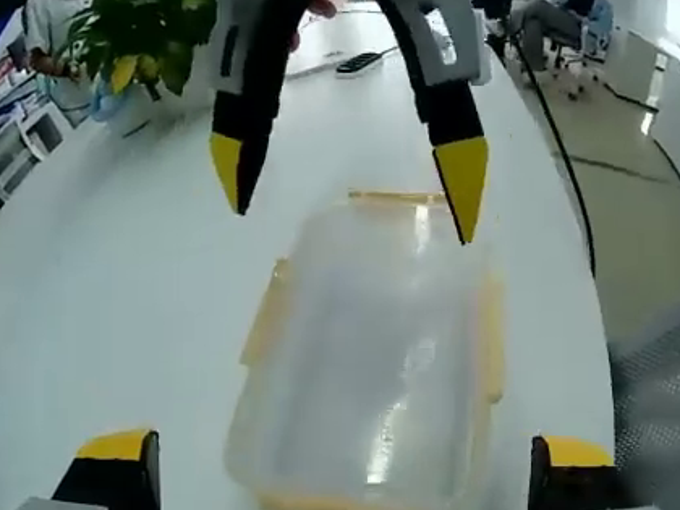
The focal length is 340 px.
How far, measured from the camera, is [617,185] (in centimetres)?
141.8

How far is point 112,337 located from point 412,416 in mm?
259

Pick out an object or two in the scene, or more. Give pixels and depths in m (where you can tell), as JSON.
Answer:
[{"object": "green potted plant", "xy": [144, 25], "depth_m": 0.375}, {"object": "white table", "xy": [80, 284], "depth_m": 0.307}, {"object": "clear plastic food container", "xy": [371, 365]}]

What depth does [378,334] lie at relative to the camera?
0.738 ft

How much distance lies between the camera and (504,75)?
52.1 centimetres

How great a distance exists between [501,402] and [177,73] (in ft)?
1.909

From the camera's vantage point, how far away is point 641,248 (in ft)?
3.731

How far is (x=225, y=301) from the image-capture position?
0.261 meters

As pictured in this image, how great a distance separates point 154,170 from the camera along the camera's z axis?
43.5cm

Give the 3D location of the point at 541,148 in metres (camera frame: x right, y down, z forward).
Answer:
(0.242, -0.134, 0.349)

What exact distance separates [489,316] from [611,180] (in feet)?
6.333

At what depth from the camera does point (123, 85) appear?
15.15 inches

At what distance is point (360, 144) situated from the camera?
0.383 metres

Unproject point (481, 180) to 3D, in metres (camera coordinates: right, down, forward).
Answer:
(0.054, -0.029, 0.121)

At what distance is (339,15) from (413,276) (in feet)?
4.147

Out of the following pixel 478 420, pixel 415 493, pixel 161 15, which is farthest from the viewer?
pixel 161 15

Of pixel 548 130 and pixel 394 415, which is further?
pixel 548 130

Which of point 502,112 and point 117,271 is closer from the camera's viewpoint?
point 117,271
